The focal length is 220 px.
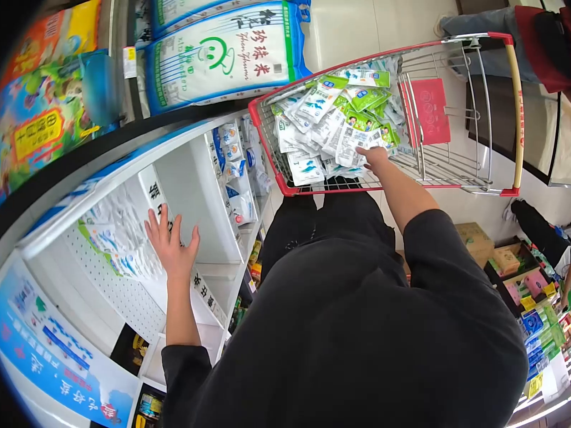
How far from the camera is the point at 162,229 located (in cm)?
43.0

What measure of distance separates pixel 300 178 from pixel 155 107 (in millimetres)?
654

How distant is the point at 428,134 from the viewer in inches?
22.73

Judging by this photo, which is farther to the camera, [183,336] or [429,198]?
[183,336]

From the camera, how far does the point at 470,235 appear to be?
128.3cm

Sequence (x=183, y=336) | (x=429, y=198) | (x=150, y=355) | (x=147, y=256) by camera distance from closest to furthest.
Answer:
1. (x=429, y=198)
2. (x=183, y=336)
3. (x=147, y=256)
4. (x=150, y=355)

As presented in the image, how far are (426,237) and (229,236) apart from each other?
0.728 metres

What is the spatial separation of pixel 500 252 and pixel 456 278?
2315mm

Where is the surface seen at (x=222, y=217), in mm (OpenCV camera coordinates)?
(-241, 11, 817)

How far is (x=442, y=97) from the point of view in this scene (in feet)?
1.618

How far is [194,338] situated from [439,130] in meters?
0.930

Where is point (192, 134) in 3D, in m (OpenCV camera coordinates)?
(-0.278, -0.232, 0.578)

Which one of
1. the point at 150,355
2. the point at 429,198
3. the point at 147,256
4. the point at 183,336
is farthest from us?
the point at 150,355

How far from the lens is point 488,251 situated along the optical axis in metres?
1.215

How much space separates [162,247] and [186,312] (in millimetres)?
158

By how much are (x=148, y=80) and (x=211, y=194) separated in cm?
56.7

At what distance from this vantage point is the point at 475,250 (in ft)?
3.992

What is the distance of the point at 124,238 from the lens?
0.416 meters

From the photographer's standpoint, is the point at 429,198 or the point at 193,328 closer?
the point at 429,198

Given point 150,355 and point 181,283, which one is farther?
point 150,355

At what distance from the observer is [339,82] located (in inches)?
24.20

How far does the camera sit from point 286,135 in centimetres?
73.9

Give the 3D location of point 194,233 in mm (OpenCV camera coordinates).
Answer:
(-214, 45, 482)
